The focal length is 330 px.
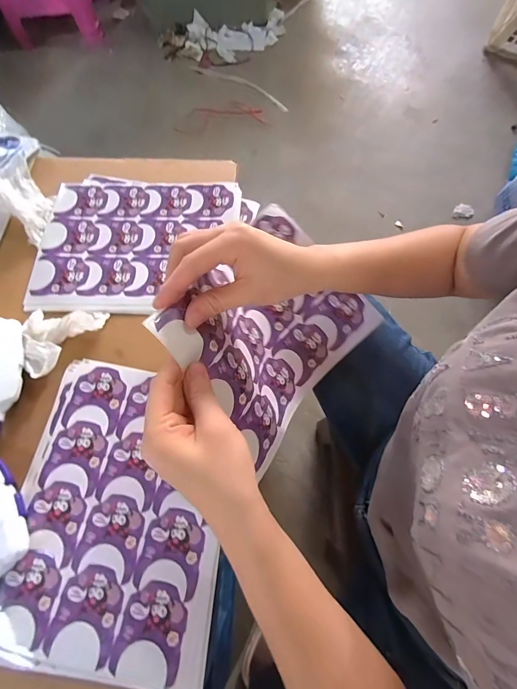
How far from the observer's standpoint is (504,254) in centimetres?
27.0

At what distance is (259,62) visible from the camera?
1.175m

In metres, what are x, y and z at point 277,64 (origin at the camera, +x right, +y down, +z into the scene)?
(0.070, -1.054, 1.162)

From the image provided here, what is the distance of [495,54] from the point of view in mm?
1172

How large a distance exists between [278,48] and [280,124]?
1.281 feet

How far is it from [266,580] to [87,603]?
0.200 metres

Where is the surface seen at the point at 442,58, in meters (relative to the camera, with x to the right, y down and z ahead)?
(0.738, -1.154, 1.238)

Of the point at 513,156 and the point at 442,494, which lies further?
the point at 513,156

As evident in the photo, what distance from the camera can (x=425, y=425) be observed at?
244 mm

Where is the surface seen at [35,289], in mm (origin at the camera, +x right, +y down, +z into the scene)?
(-282, -72, 414)

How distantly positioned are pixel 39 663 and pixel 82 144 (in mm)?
2010

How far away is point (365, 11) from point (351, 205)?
1133 millimetres

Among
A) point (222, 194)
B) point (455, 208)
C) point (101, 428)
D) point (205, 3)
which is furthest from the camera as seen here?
point (205, 3)

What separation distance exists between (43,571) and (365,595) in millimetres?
343

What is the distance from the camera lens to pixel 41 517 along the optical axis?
337 mm

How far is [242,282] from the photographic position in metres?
0.254

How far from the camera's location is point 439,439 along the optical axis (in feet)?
0.744

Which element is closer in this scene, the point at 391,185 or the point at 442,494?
the point at 442,494

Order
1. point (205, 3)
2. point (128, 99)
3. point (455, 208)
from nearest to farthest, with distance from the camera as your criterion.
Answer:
point (455, 208) → point (205, 3) → point (128, 99)

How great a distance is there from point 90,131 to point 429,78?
155.7 cm

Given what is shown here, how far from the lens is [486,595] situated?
0.171 m

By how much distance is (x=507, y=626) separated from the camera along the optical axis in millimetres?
162
